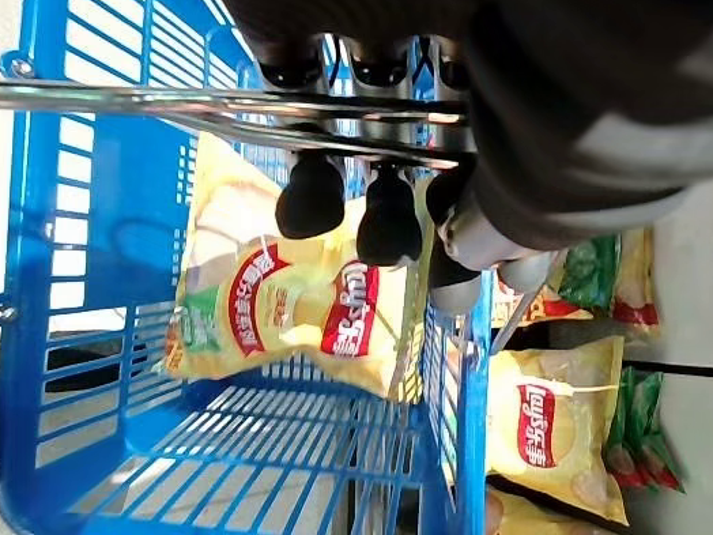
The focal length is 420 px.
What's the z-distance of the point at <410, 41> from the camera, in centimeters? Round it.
I'd estimate 9 cm.
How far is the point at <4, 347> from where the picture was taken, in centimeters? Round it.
Roughly 22 cm.
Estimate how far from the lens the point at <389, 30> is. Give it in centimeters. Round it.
Depth: 7 cm.
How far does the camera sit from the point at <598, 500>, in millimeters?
Around 416 mm.
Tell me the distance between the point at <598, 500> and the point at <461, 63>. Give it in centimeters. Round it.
Somewhere around 49 cm.
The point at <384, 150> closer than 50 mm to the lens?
No.
